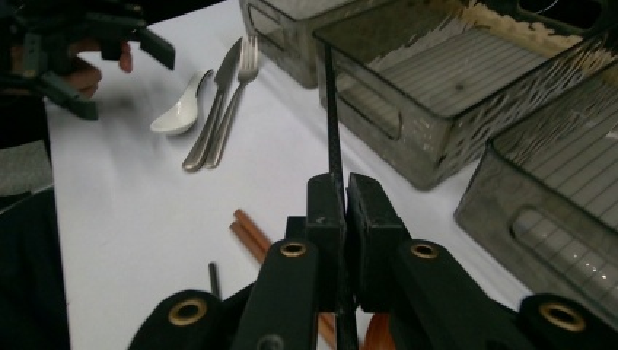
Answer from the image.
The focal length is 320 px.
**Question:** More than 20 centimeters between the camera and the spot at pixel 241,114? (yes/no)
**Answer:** Yes

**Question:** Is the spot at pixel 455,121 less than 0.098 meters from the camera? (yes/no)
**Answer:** No

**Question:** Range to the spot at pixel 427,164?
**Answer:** Roughly 22.7 centimeters.

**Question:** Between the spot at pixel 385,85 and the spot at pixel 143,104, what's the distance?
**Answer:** They're about 28.5 centimeters apart.

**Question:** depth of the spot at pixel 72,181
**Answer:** Roughly 29.7 centimeters.

